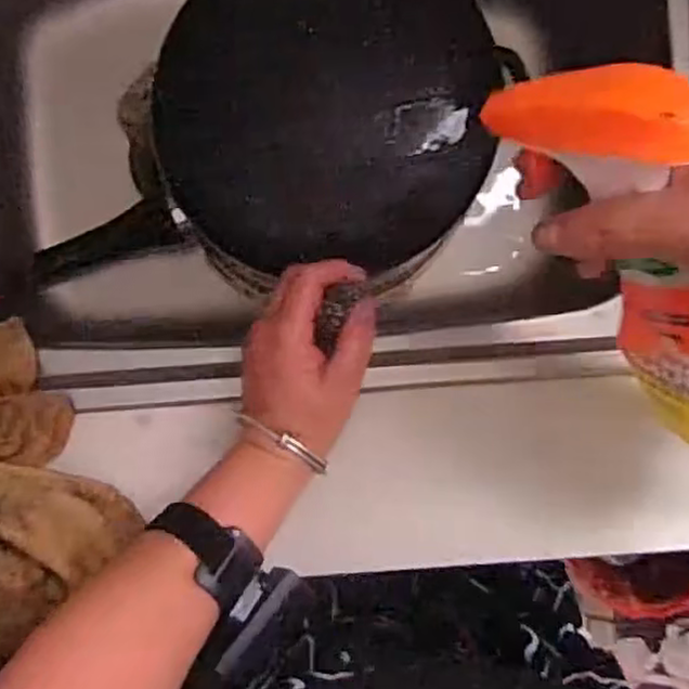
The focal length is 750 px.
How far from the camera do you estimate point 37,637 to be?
0.324 meters

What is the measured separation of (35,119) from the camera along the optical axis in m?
0.610

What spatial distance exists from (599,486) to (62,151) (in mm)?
504

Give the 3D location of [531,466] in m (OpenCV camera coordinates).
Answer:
(0.119, 0.082, 0.512)

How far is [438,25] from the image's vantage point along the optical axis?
0.655m

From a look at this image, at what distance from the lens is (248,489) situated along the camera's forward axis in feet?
1.352

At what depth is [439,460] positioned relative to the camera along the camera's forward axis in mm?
518

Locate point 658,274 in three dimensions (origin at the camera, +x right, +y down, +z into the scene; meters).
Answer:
(0.136, -0.030, 0.354)

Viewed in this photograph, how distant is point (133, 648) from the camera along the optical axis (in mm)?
335

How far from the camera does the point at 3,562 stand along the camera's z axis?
1.369 ft

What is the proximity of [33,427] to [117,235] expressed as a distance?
25.0cm

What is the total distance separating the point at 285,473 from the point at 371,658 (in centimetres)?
14.7

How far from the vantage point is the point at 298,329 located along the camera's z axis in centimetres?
42.0

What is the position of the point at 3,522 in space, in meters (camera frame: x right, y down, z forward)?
(-0.200, 0.104, 0.410)

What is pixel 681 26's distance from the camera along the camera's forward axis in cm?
52.6

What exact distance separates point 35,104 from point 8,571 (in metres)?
0.390
